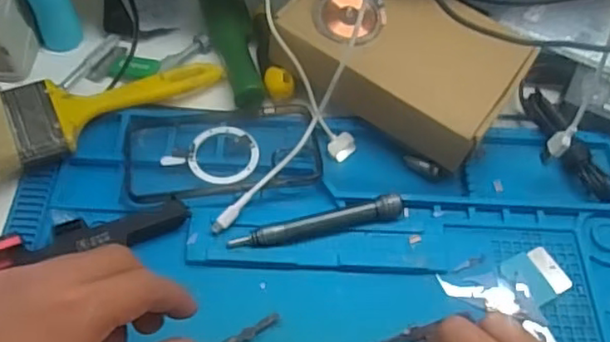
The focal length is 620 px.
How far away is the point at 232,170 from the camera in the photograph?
0.483 meters

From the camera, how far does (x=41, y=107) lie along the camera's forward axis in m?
0.484

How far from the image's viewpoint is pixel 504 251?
468mm

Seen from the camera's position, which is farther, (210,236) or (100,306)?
(210,236)

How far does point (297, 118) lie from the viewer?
51.5 centimetres

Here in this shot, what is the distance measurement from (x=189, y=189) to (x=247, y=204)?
0.045 m

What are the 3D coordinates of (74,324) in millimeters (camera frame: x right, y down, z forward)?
(-102, 68, 272)

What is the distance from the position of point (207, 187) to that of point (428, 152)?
18.8 centimetres

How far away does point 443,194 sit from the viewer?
0.489m

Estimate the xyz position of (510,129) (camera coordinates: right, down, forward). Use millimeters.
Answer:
(176, -35, 529)

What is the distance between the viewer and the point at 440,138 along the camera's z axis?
523mm

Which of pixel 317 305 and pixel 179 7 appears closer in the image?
pixel 317 305

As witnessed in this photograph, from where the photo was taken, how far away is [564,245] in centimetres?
47.4

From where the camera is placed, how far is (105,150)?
1.604 ft

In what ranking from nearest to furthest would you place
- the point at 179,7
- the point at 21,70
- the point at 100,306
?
the point at 100,306, the point at 21,70, the point at 179,7

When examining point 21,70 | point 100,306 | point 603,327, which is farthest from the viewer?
point 21,70

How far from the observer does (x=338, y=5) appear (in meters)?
0.496

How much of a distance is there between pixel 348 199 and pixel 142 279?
204 millimetres

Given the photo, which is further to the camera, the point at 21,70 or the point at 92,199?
the point at 21,70

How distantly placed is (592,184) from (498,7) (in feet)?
0.594

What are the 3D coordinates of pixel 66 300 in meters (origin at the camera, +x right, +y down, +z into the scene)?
(-0.107, 0.058, 0.278)

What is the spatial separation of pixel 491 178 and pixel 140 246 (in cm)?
27.9

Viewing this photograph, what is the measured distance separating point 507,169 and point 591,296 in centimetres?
11.7
